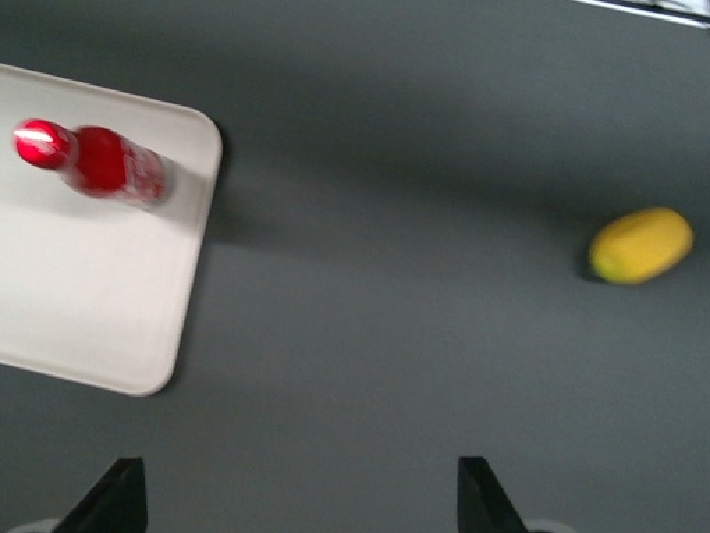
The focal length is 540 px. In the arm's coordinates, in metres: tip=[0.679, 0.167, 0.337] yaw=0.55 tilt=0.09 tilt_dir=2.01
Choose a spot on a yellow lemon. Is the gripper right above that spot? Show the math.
Yellow lemon: pixel (643, 244)
Spot straight below the gripper: (318, 324)
Offset right in the image ≈ 0.277 m
Offset up in the image ≈ 0.069 m
Image right, in the arm's axes = (cos(yaw), sin(yaw)) = (cos(0.55), sin(0.55)) = (0.853, 0.523)
Image up, in the arm's axes = (-sin(yaw), cos(yaw)) = (-0.523, 0.853)
Move = offset right · image right + offset up · image up = 0.277 · (0.853, 0.523) + 0.069 · (-0.523, 0.853) = (0.200, 0.204) m
New position = tip + move = (0.679, 0.167) + (0.200, 0.204) = (0.879, 0.371) m
Length of the move = √(0.200² + 0.204²) = 0.286 m
Lined up (within 0.02 m)? 0.286 ≥ 0.02, so no
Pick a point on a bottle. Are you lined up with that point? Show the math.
Bottle: pixel (98, 163)
Spot straight below the gripper: (318, 324)
Offset right in the image ≈ -0.145 m
Offset up in the image ≈ 0.127 m
Image right, in the arm's axes = (cos(yaw), sin(yaw)) = (cos(0.55), sin(0.55)) = (0.853, 0.523)
Image up, in the arm's axes = (-sin(yaw), cos(yaw)) = (-0.523, 0.853)
Move = offset right · image right + offset up · image up = -0.145 · (0.853, 0.523) + 0.127 · (-0.523, 0.853) = (-0.190, 0.032) m
New position = tip + move = (0.679, 0.167) + (-0.190, 0.032) = (0.489, 0.199) m
Length of the move = √((-0.190)² + 0.032²) = 0.193 m
Lined up (within 0.02 m)? 0.193 ≥ 0.02, so no
